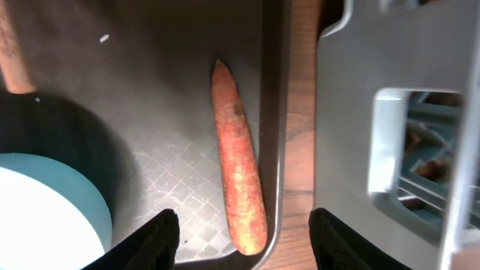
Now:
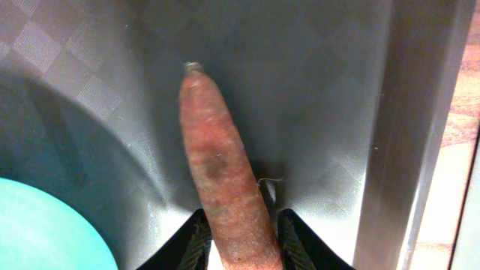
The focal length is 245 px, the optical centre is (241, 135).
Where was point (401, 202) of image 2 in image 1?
[275, 161]
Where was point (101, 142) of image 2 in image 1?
[103, 133]
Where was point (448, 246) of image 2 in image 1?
[311, 191]
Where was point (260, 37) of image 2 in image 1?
[196, 75]
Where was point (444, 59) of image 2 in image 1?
[283, 88]
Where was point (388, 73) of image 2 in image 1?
[263, 94]
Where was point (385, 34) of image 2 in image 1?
[259, 75]
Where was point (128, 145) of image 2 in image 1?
[120, 134]
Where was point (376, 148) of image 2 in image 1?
[261, 133]
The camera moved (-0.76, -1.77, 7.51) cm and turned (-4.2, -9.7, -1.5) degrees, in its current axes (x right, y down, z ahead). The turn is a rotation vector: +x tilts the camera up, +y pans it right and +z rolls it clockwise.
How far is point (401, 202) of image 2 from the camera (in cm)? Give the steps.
Same point in image 1: (275, 161)
Lens distortion: small
Corrected for the turn = (275, 161) rotated by (4.2, 9.7, 1.5) degrees = (318, 145)
Shift in x = 318 - 401 = -83 px
Pixels from centre = 318 - 241 = 77 px
Depth = (focal length × move right - pixels from centre × move ahead) / shift = (245 × (-0.76) - 77 × 7.51) / (-83) = (-186.2 - 578.27) / (-83) = -764.47 / (-83) = 9.2 cm
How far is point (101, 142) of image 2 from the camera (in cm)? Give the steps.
Same point in image 1: (103, 133)
Lens distortion: small
Corrected for the turn = (103, 133) rotated by (4.2, 9.7, 1.5) degrees = (153, 113)
Shift in x = 153 - 101 = 52 px
Pixels from centre = 153 - 241 = -88 px
Depth = (focal length × move right - pixels from centre × move ahead) / shift = (245 × (-0.76) - (-88) × 7.51) / 52 = (-186.2 - (-660.88)) / 52 = 474.68 / 52 = 9.1 cm
